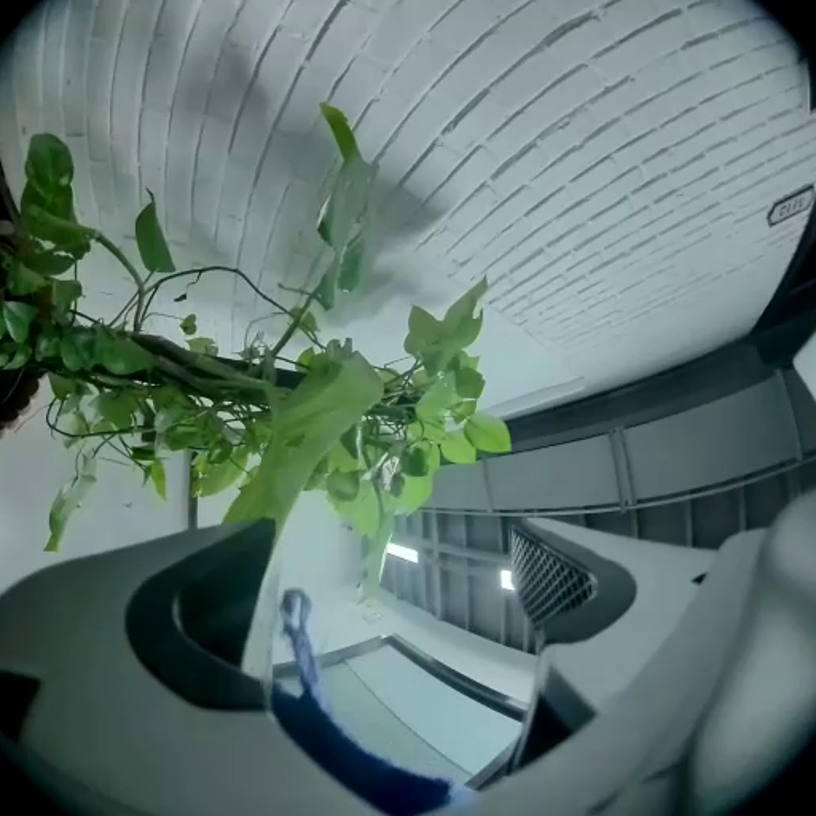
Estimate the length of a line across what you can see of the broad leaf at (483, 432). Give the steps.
Actual size: about 13.2 cm
Edge pixels: (464, 432), (507, 432)
Size in pixels = 507 - 464 = 43 px
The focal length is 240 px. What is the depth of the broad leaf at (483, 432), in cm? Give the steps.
Distance from the camera = focal length * actual size / size in pixels = 240 * 13.2 / 43 = 73.7 cm
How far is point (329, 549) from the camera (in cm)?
423.9
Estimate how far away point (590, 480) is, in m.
1.586
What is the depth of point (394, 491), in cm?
56.6
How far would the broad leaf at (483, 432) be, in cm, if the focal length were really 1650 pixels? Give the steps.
Distance from the camera = focal length * actual size / size in pixels = 1650 * 13.2 / 43 = 506.5 cm
